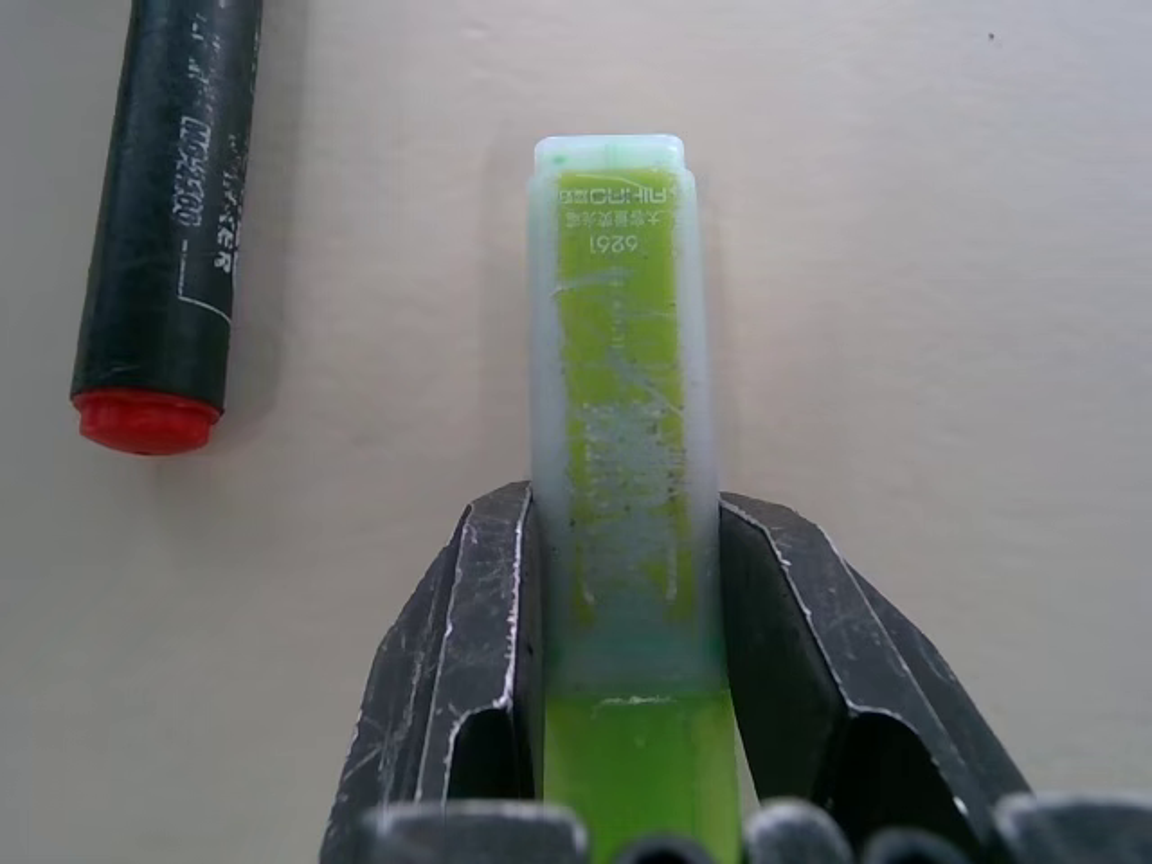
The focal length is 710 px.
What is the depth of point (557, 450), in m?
0.09
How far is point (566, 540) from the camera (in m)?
0.09
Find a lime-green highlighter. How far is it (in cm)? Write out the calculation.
Pixel: (638, 706)
Opposite edges: (536, 504), (718, 497)
Size in the image = √((718 − 536)² + (504 − 497)²) = 182 px
Real size ≈ 2.3 cm
Distance from the camera = focal length × real size ÷ size in the image = 710 × 2.3 ÷ 182 = 9.0 cm
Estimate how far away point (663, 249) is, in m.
0.10
